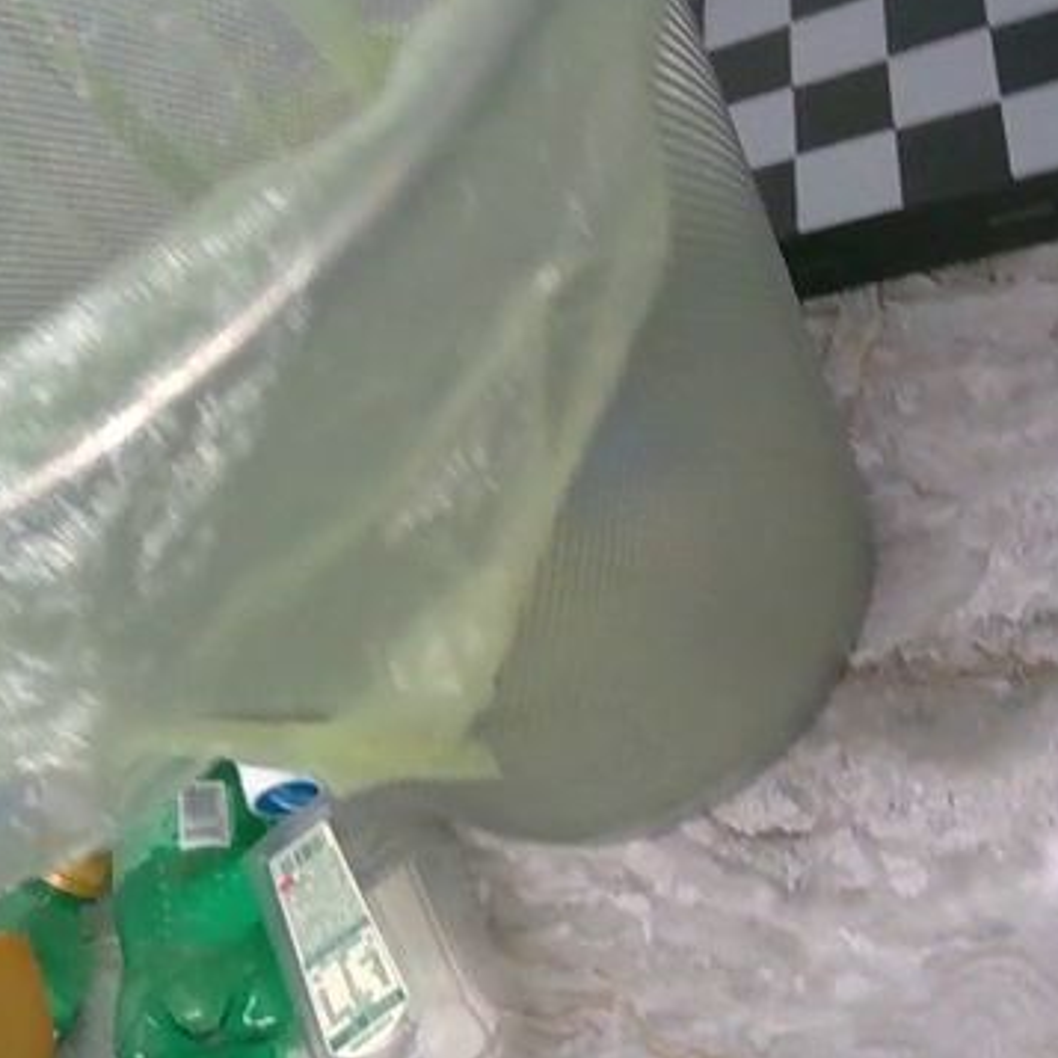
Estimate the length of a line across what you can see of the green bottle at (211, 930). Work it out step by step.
True size ≈ 4.8 cm
Edge pixels: (121, 944), (262, 923)
Size in the image = sqrt((262 - 121)^2 + (944 - 923)^2) = 143 px
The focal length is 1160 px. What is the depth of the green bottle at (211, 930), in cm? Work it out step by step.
Distance = focal length * true size / size in the image = 1160 * 4.8 / 143 = 38.9 cm
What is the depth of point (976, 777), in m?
0.366
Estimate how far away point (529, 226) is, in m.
0.172
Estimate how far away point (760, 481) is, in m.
0.302
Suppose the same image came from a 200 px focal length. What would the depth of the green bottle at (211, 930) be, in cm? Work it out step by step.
Distance = focal length * true size / size in the image = 200 * 4.8 / 143 = 6.7 cm
